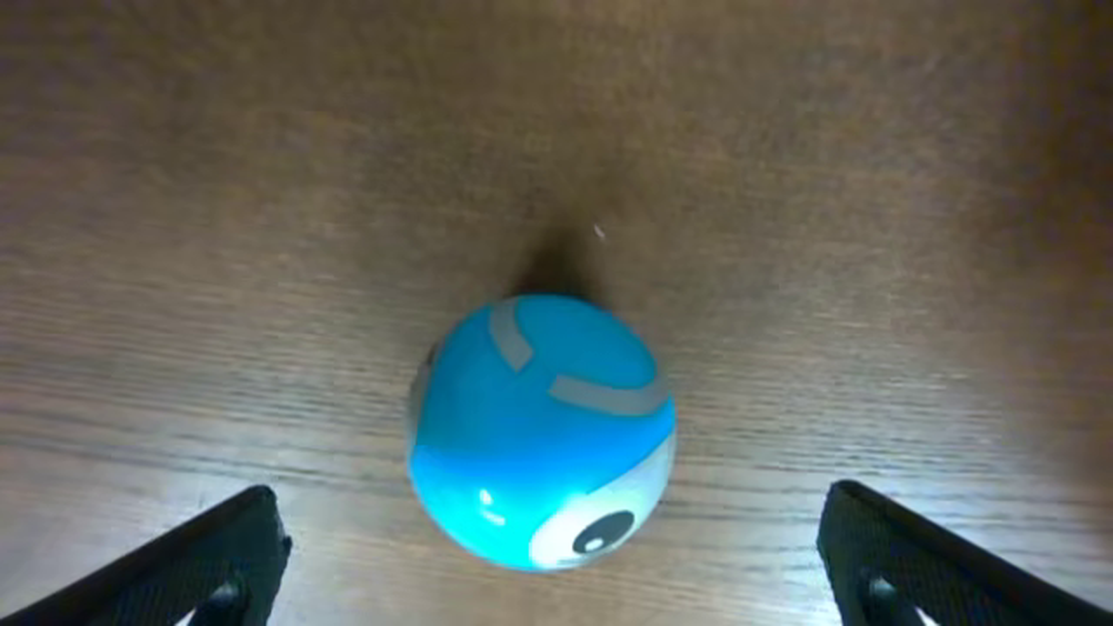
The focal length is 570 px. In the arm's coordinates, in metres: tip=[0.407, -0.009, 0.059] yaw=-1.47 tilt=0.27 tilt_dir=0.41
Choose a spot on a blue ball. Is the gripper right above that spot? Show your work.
Blue ball: at (543, 409)
Where the gripper would land: (556, 492)
Error right in the picture ≈ -0.003 m
Error up in the picture ≈ 0.013 m
Picture right, in the arm's axes = (cos(yaw), sin(yaw)) = (cos(-1.47), sin(-1.47)) = (0.101, -0.995)
Picture up, in the arm's axes = (-sin(yaw), cos(yaw)) = (0.995, 0.101)
Move = error right × picture right + error up × picture up = -0.003 × (0.101, -0.995) + 0.013 × (0.995, 0.101) = (0.013, 0.004) m
Goal = tip + move = (0.407, -0.009) + (0.013, 0.004) = (0.420, -0.005) m
Distance to move = √(0.013² + 0.004²) = 0.014 m
Lined up (within 0.02 m)? 0.014 < 0.02, so yes
